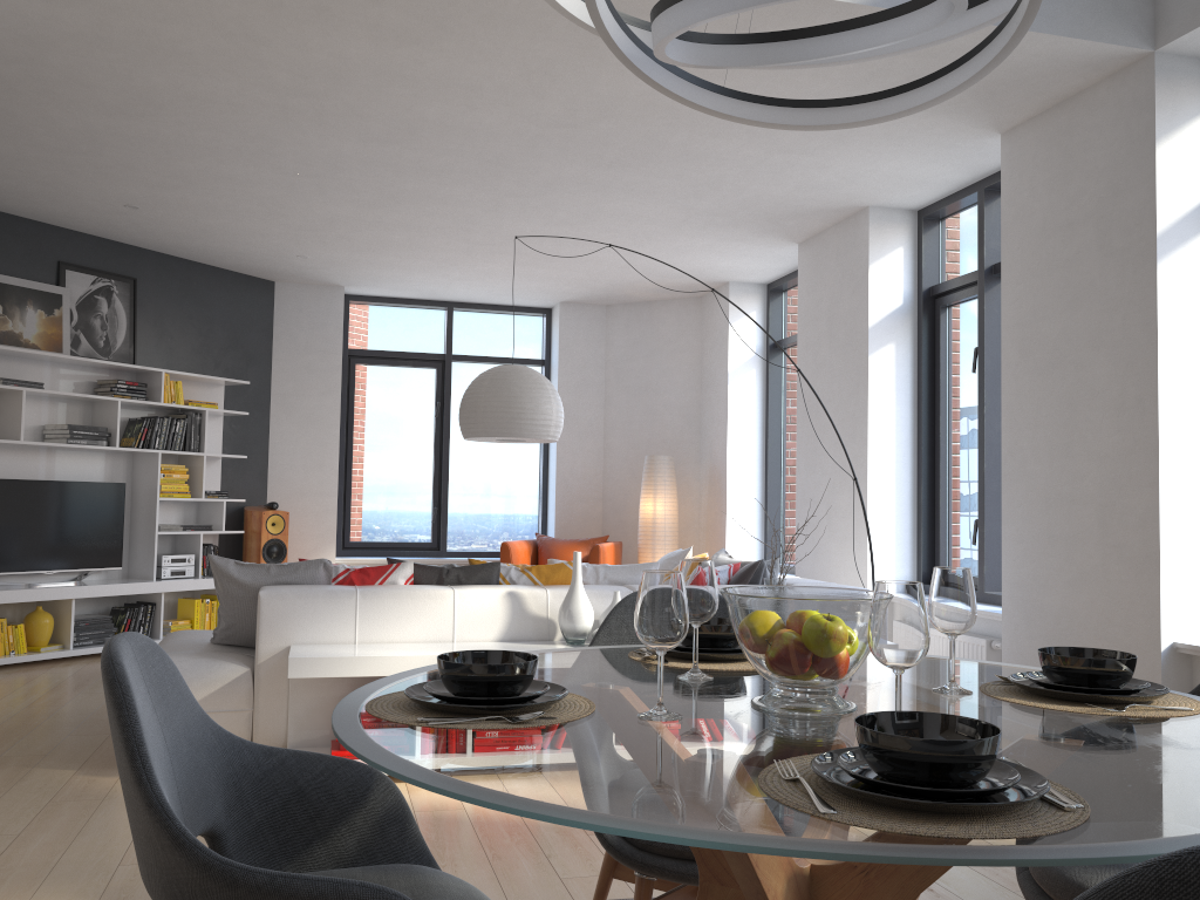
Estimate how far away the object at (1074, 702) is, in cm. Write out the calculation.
Opposite edges: (982, 691), (1199, 705)
True size ≈ 38.5 cm
Apparent size = √((1199 - 982)² + (705 - 691)²) = 217 px
Focal length ≈ 1040 px
Distance from the camera = focal length × true size / apparent size = 1040 × 38.5 / 217 = 184.5 cm
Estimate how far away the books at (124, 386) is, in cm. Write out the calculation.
Opposite edges: (95, 385), (147, 388)
True size ≈ 38.0 cm
Apparent size = √((147 - 95)² + (388 - 385)²) = 52 px
Distance from the camera = focal length × true size / apparent size = 1040 × 38.0 / 52 = 760.0 cm
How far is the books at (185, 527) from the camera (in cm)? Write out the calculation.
Opposite edges: (158, 527), (213, 527)
True size ≈ 42.3 cm
Apparent size = 213 - 158 = 55 px
Distance from the camera = focal length × true size / apparent size = 1040 × 42.3 / 55 = 799.9 cm
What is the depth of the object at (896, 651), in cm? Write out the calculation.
Opposite edges: (892, 580), (899, 710)
True size ≈ 18.0 cm
Apparent size = √((899 - 892)² + (710 - 580)²) = 130 px
Distance from the camera = focal length × true size / apparent size = 1040 × 18.0 / 130 = 144.0 cm
